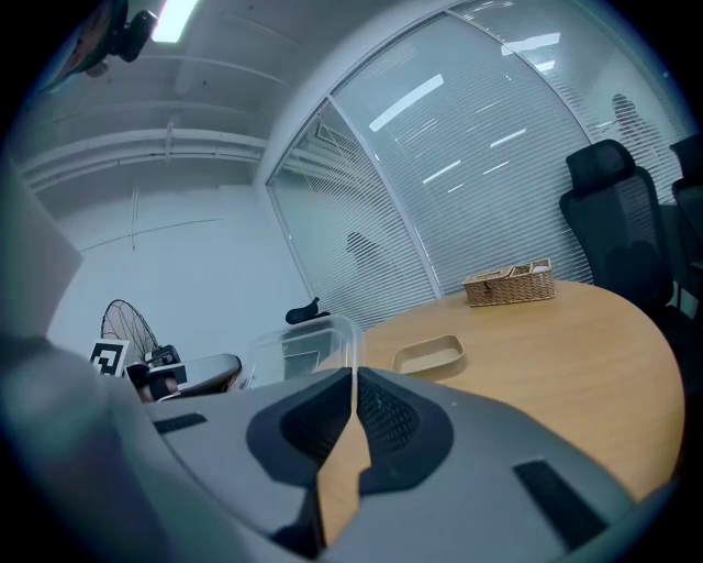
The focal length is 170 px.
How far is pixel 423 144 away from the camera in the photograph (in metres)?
0.684

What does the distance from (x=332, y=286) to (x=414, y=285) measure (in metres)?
0.697

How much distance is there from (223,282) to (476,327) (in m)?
1.760

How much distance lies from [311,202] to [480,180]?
117.9 cm

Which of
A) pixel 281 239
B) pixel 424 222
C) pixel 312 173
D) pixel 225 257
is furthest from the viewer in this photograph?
pixel 281 239

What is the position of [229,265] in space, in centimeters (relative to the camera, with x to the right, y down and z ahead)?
(-115.3, -17.9, 133.6)

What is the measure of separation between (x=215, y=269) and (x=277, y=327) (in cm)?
77.8

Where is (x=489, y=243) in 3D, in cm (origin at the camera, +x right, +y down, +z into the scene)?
(66.1, -20.0, 66.1)

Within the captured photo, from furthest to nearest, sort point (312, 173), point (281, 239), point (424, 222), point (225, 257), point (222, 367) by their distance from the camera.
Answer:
point (281, 239) > point (225, 257) > point (312, 173) > point (424, 222) > point (222, 367)

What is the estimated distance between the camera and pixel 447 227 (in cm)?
76.2

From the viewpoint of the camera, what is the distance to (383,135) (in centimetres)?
77.7

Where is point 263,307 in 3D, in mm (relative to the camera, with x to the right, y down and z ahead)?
(-829, 209, 1421)

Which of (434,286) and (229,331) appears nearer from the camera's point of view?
(434,286)

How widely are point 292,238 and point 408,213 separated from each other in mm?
1137

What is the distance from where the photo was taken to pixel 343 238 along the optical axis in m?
1.177

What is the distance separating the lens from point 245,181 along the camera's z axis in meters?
1.649

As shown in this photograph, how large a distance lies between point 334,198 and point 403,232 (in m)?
0.579

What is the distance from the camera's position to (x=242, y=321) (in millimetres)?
1286

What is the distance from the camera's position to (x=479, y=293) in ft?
1.711

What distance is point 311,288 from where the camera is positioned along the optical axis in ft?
5.197

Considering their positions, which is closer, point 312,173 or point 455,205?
point 455,205

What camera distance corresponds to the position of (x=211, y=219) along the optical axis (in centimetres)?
131.5

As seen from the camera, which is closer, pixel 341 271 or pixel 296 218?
pixel 341 271
